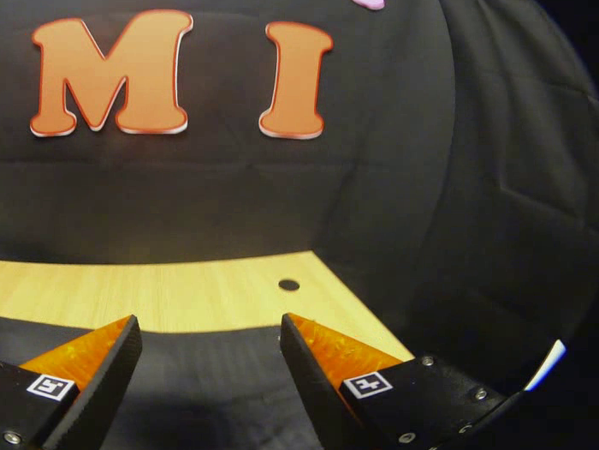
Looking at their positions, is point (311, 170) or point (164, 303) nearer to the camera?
point (164, 303)

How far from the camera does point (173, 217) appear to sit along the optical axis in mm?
513

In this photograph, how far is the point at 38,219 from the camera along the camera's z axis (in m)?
0.368

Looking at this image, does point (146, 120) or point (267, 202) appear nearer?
point (146, 120)

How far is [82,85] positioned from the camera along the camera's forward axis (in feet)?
0.941

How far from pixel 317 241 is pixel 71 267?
0.629m

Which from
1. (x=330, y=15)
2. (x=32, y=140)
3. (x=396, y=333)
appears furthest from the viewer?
(x=396, y=333)

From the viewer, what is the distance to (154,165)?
0.434 m

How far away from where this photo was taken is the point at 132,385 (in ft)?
0.875

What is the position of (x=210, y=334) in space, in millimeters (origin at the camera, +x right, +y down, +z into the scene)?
(-139, 219, 423)

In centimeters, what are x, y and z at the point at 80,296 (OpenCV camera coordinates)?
(-40.5, 17.6, 39.0)

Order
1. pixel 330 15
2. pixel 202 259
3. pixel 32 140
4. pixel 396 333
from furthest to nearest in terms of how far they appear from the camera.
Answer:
pixel 396 333 > pixel 202 259 > pixel 330 15 > pixel 32 140

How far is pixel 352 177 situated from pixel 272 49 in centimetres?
38.1

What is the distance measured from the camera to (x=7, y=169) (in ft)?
0.926

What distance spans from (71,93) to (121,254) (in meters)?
0.402

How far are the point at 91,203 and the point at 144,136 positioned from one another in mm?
188

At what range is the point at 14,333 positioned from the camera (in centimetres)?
22.7

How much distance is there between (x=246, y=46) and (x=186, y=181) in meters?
0.319

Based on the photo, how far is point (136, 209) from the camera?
465 mm

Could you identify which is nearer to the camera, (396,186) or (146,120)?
(146,120)

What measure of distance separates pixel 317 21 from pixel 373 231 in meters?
0.621

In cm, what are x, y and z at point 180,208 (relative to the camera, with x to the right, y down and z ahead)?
(-23.8, -3.6, 51.0)

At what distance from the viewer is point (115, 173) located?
405 mm
